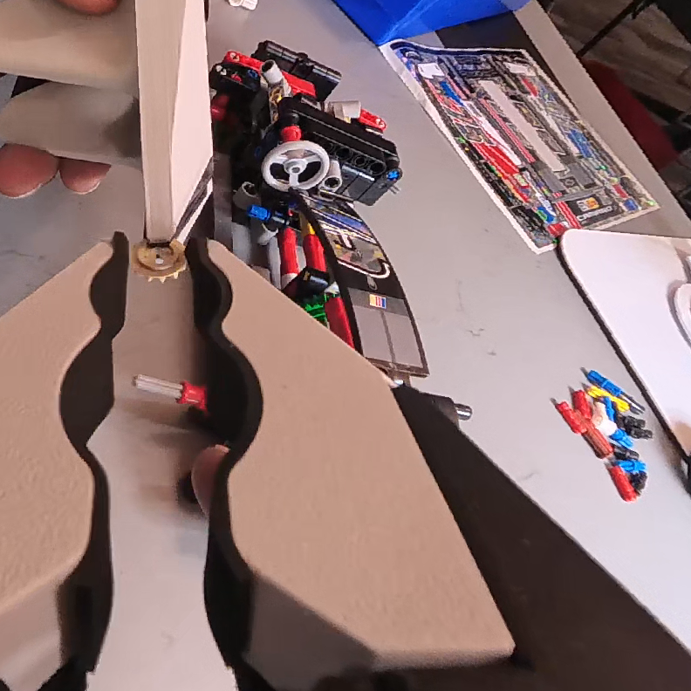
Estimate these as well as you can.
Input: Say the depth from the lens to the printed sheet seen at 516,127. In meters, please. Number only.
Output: 0.515
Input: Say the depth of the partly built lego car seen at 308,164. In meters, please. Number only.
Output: 0.257
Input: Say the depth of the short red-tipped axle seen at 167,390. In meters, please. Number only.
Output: 0.205
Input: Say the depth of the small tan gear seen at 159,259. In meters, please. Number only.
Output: 0.151
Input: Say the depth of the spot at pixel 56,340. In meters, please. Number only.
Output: 0.095
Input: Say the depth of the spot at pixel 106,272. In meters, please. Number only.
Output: 0.113
